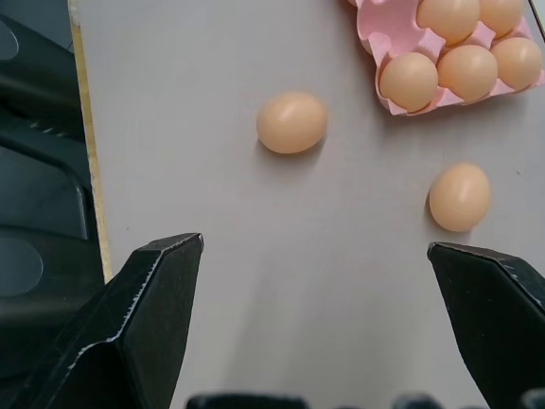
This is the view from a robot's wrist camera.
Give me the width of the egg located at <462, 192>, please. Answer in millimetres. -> 45 mm
